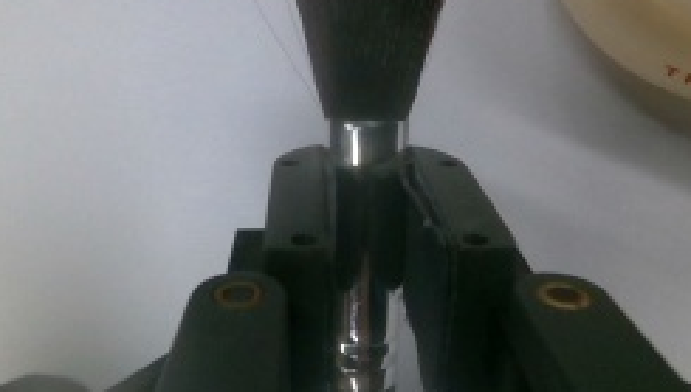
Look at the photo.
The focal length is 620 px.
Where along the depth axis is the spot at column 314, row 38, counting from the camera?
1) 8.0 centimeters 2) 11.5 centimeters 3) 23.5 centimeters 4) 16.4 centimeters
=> 1)
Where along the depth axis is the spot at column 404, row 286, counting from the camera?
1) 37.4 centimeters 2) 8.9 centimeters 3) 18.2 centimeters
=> 2)
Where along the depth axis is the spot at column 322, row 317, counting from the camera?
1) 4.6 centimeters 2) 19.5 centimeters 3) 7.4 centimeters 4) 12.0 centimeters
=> 3)
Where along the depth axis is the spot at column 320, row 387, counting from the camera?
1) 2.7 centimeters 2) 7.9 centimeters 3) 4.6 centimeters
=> 2)
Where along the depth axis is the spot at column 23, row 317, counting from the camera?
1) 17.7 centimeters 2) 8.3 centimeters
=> 1)
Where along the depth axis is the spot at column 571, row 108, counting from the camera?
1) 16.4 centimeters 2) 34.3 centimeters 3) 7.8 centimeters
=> 1)
